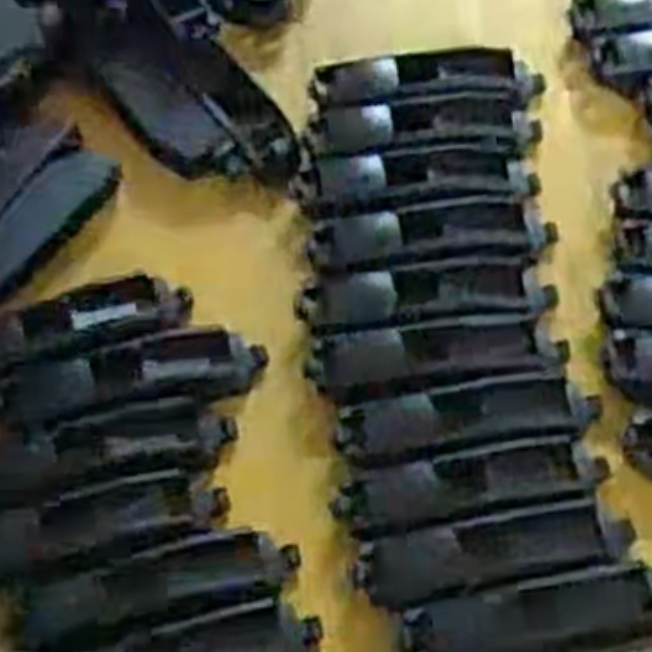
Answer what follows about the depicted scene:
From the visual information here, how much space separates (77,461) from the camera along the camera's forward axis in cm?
35.0

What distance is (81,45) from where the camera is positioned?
39.6cm

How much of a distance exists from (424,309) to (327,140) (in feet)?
0.218

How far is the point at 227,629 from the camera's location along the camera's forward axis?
0.335 m

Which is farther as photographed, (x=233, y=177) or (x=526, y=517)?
(x=233, y=177)

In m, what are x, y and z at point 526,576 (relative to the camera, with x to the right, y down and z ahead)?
(0.052, 0.065, 0.348)

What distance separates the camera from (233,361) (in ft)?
1.219

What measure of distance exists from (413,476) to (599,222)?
106 millimetres

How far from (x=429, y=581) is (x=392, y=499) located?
0.076 ft

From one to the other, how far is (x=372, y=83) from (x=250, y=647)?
17.8 centimetres

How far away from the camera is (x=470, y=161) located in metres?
0.399

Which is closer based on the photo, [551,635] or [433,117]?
[551,635]

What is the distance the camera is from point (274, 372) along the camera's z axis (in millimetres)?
373

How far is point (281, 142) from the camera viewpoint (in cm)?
40.3

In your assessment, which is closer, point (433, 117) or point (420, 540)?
point (420, 540)

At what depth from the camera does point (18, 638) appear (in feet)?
1.098

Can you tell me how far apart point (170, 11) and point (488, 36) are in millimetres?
109

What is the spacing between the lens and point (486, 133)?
1.329 feet

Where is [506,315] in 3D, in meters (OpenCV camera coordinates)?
(0.052, -0.003, 0.378)

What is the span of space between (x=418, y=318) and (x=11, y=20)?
15.4 centimetres

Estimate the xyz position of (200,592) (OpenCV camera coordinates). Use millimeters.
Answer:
(-32, 68, 339)
